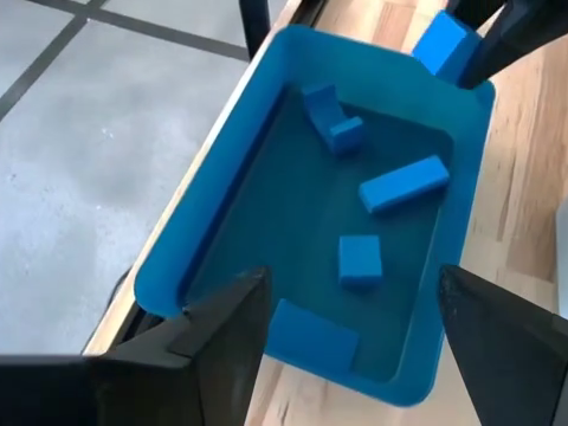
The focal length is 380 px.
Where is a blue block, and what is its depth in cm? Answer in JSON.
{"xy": [423, 176], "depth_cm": 32.0}
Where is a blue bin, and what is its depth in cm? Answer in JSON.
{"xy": [270, 206], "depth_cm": 32.5}
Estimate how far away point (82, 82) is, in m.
1.453
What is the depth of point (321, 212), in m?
0.324
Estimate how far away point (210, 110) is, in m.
1.395
